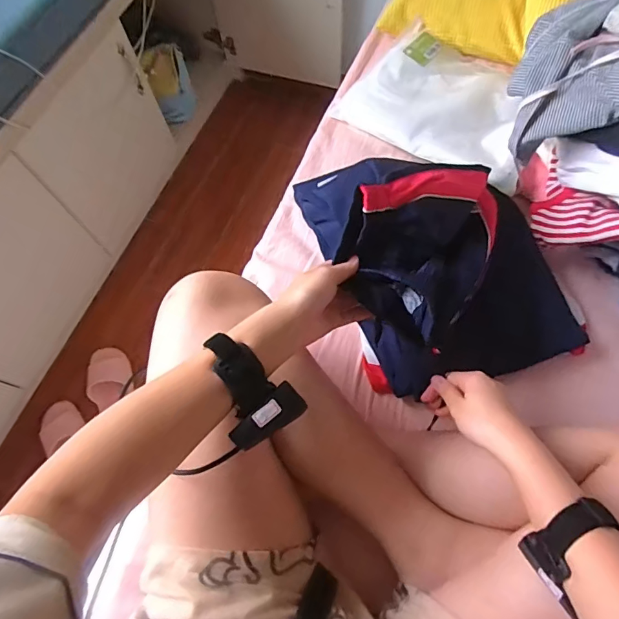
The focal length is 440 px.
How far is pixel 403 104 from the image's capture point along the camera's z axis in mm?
750

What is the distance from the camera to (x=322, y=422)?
0.475 m

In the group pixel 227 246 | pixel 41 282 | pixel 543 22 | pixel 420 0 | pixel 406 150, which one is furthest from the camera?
pixel 227 246

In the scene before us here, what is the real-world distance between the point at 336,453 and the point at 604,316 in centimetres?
43.1

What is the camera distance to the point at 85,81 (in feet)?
3.030

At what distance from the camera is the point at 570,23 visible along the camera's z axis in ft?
1.703

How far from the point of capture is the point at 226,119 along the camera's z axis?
1.389m

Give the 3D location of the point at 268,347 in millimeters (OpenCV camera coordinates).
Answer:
(-37, 34, 402)

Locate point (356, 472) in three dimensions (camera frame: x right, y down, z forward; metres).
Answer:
(0.052, 0.181, 0.493)

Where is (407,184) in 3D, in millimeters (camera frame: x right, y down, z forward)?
(105, -134, 472)

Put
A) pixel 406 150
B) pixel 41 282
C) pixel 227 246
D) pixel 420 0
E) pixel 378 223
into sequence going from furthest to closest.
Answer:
pixel 227 246
pixel 41 282
pixel 420 0
pixel 406 150
pixel 378 223

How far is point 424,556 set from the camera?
482 millimetres

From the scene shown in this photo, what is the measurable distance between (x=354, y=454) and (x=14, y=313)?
908mm

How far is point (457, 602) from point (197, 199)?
3.995ft

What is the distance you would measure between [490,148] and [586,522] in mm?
541

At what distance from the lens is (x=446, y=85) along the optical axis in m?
0.748

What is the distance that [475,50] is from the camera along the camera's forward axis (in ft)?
2.540

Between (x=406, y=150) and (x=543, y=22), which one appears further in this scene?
(x=406, y=150)

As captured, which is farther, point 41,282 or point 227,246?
point 227,246

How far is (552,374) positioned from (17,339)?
111.1cm

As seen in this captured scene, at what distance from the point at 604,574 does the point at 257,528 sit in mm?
304

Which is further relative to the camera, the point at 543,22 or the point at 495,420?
the point at 543,22

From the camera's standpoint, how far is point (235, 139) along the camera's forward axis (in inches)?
53.75
